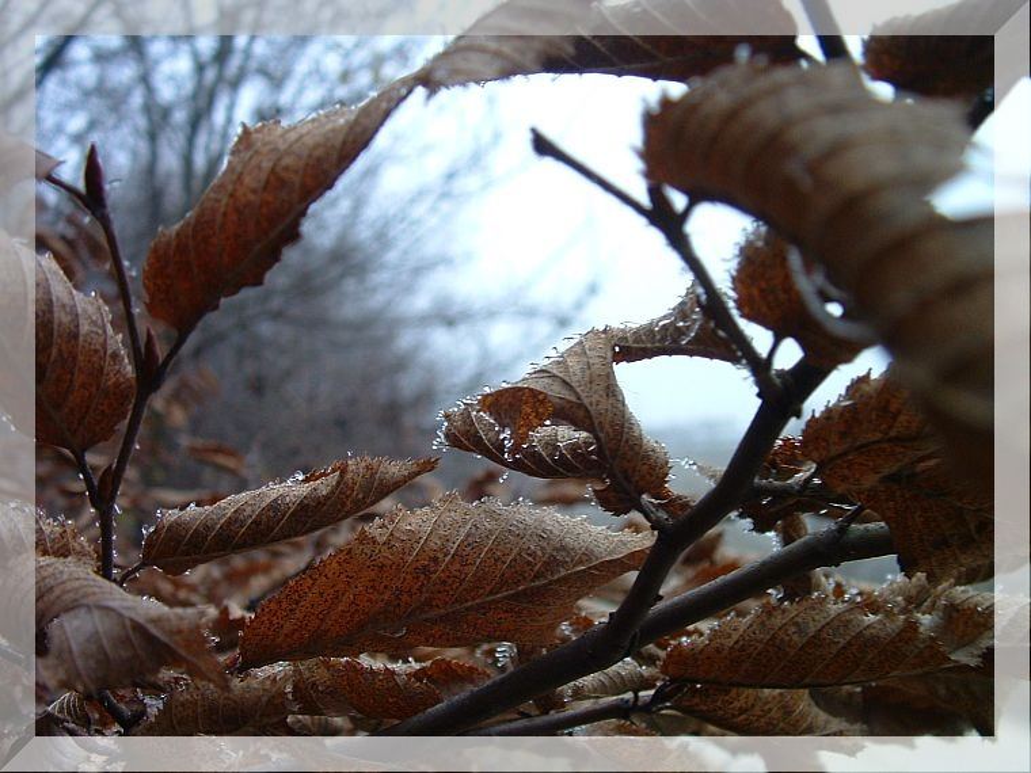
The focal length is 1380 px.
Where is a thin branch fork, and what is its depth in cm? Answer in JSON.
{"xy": [638, 596], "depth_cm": 27.3}
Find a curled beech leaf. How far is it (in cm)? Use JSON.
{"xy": [852, 214], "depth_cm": 18.6}
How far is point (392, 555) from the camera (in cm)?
30.2
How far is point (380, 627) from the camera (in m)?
0.30
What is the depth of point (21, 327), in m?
0.28
